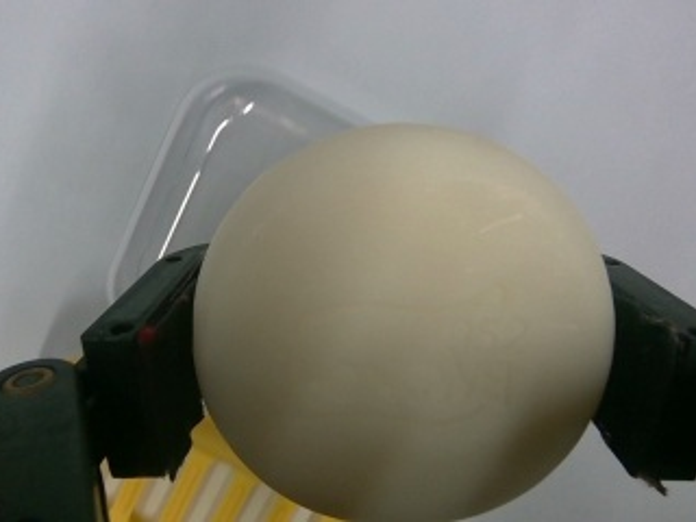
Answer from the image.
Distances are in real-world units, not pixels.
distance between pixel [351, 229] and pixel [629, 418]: 5.4cm.
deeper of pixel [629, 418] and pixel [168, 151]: Pixel [168, 151].
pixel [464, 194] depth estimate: 6.8cm.
